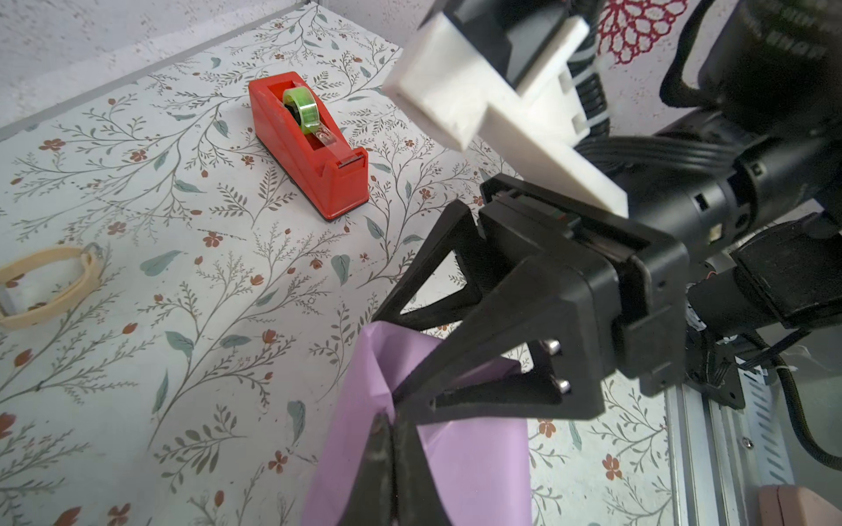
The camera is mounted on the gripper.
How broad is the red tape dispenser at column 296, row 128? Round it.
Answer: 0.07 m.
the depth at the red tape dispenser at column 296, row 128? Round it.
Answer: 0.30 m.
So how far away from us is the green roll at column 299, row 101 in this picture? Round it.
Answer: 0.30 m.
